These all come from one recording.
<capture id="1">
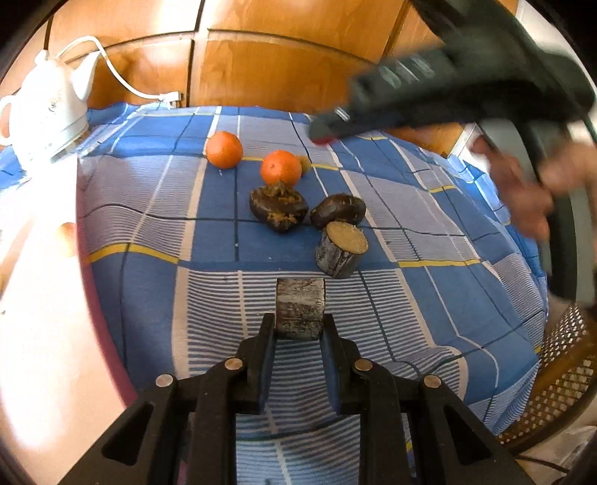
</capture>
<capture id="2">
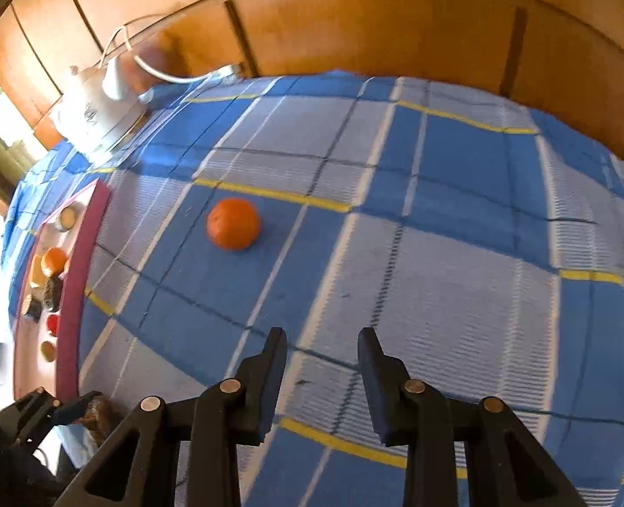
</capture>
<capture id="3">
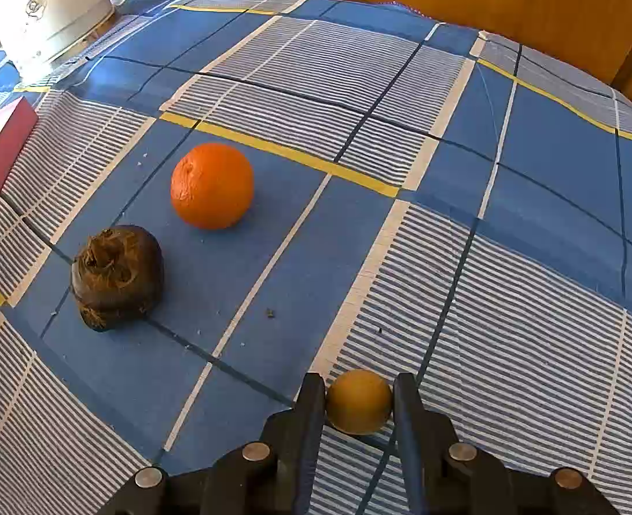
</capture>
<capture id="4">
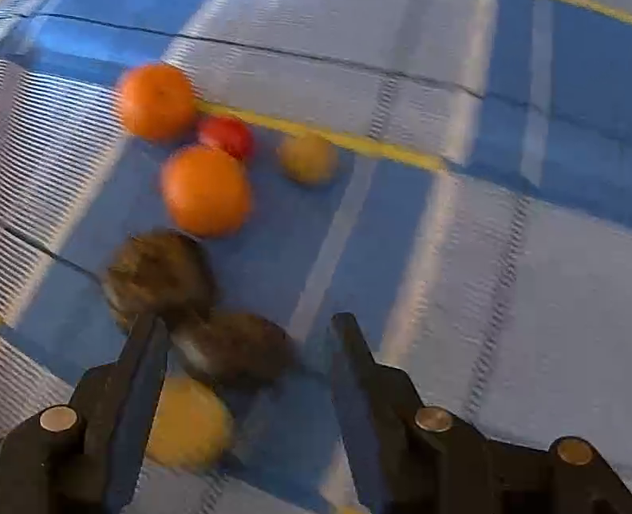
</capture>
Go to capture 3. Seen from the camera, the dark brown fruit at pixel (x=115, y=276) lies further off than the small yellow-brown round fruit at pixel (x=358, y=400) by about 2.3 cm.
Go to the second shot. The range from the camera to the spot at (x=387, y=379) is 8.1 cm.
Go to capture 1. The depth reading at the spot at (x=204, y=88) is 32.8 cm.
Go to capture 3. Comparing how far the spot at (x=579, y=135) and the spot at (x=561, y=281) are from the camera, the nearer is the spot at (x=561, y=281).
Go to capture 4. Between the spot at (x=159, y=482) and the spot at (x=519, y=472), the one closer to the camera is the spot at (x=519, y=472).
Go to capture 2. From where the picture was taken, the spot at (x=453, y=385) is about 12.9 cm away.
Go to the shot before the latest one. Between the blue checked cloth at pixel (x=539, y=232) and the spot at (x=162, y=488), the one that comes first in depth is the spot at (x=162, y=488).
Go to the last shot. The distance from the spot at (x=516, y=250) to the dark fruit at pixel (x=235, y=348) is 12.4 cm.
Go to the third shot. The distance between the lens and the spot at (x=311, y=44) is 23.9 cm.
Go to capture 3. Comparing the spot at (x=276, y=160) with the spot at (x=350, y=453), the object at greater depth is the spot at (x=276, y=160).
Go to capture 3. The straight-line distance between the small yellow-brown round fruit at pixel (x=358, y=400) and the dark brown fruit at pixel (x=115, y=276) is 10.9 cm.
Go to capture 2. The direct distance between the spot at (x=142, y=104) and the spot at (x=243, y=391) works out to 52.1 cm.
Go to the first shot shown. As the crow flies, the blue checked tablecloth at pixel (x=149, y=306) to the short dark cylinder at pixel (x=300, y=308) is 8.0 cm.
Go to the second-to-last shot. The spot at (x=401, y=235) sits 15.7 cm from the camera.
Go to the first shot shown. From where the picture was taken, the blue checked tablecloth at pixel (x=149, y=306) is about 10.2 cm away.
